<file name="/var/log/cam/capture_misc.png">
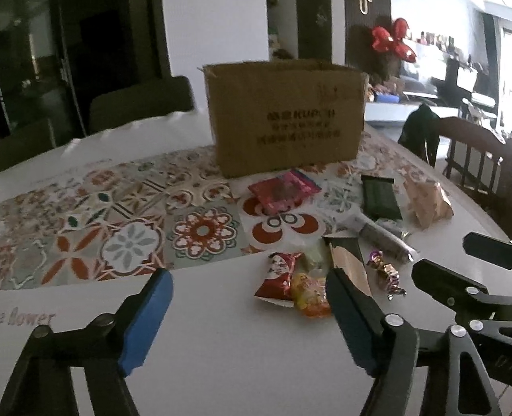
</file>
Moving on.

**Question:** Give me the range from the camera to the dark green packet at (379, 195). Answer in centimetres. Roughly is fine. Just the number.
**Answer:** 29

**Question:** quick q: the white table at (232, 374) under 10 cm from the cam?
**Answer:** Nope.

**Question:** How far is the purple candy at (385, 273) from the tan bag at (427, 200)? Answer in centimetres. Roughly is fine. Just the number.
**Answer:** 13

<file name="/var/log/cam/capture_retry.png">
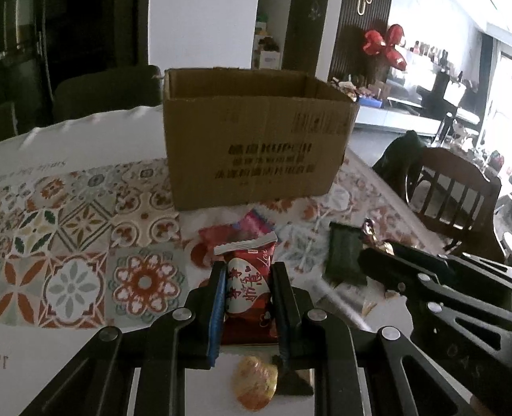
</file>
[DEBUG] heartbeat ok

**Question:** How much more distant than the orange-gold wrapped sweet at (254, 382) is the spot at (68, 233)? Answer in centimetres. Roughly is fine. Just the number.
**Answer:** 10

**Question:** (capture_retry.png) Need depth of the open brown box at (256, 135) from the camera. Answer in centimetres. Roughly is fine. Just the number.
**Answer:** 26

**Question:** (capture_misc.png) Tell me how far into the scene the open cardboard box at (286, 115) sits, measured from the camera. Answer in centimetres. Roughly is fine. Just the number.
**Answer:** 31

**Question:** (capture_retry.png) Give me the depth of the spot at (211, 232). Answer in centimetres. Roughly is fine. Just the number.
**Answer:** 26

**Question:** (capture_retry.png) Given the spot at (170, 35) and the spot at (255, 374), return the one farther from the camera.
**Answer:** spot at (170, 35)

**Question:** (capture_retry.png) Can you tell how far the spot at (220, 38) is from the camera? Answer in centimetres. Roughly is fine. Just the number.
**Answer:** 110

